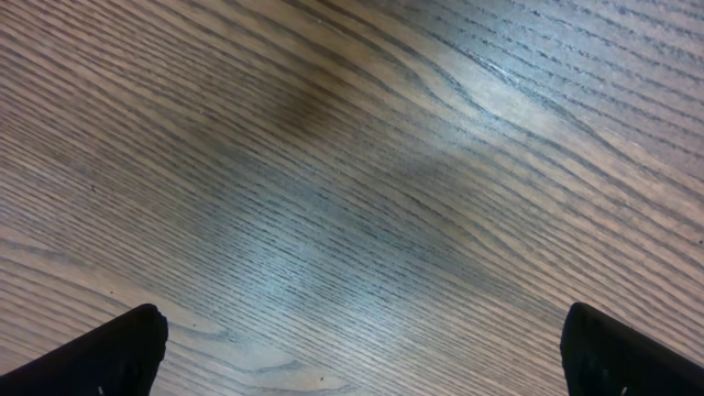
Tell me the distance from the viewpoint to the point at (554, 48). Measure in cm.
about 12.7 cm

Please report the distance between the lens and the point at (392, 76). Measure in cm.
about 13.5 cm

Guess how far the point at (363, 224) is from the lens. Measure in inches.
about 6.2 in

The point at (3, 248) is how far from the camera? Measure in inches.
about 7.0 in

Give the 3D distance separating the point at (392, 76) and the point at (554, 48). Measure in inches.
about 2.3 in

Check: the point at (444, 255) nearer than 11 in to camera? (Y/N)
Y

